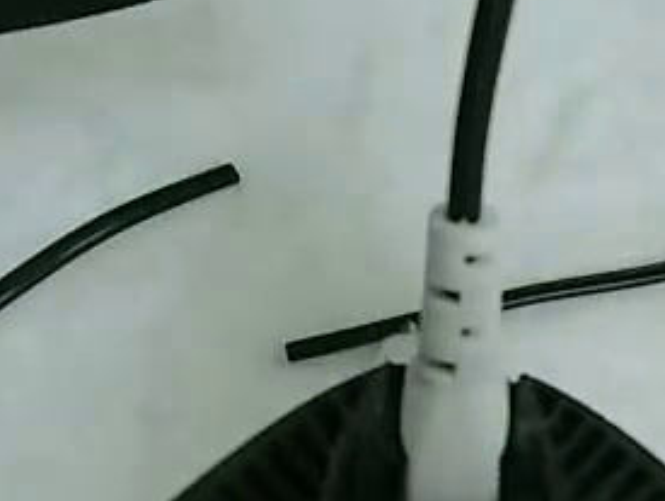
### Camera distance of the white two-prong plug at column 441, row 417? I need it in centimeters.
12.2 centimeters

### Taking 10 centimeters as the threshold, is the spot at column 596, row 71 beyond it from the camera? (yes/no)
yes

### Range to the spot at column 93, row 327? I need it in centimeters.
25.3 centimeters

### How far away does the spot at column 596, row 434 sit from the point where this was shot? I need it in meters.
0.120 meters

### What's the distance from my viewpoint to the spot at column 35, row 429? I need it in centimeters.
24.2 centimeters

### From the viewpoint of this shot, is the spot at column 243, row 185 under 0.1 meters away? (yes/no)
no

